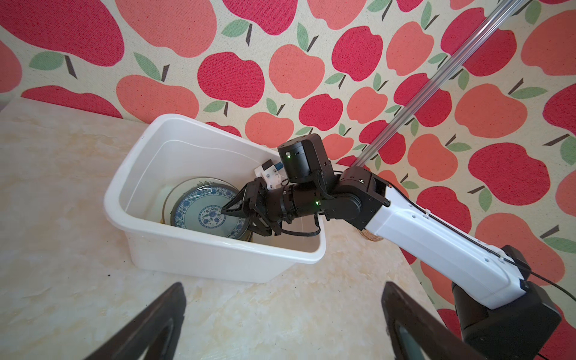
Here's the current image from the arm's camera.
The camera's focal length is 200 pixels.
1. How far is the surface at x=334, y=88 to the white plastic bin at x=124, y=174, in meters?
approximately 0.644 m
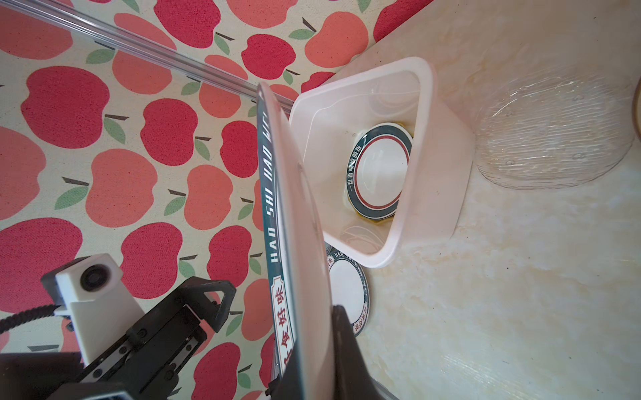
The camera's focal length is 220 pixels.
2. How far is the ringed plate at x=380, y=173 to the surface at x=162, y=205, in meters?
approximately 0.595 m
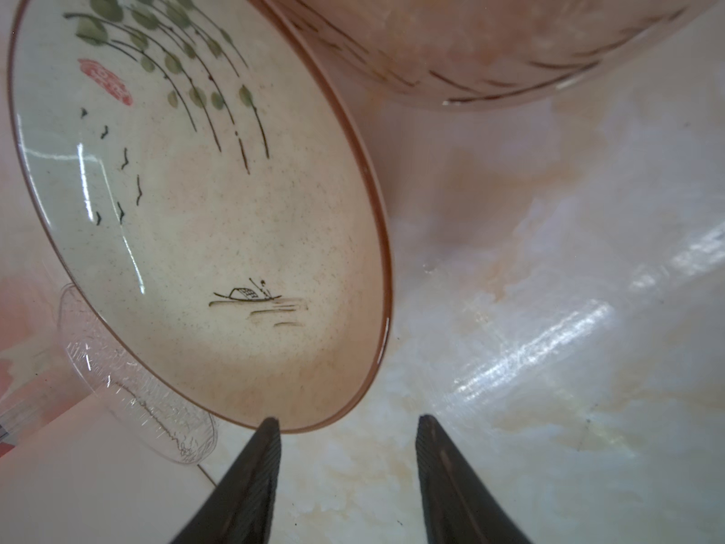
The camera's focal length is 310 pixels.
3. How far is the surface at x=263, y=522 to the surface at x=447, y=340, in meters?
approximately 0.086 m
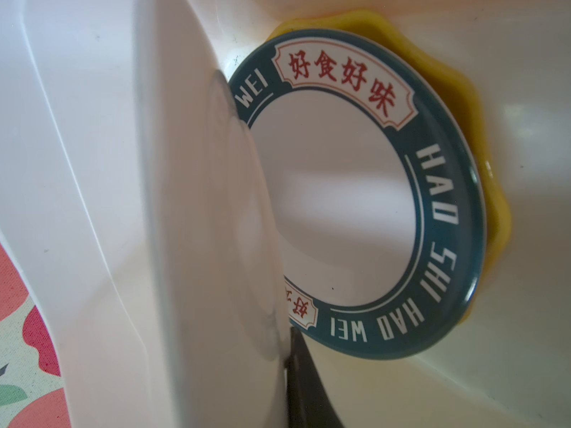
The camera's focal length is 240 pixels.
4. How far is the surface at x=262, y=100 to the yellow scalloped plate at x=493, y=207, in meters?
approximately 0.124 m
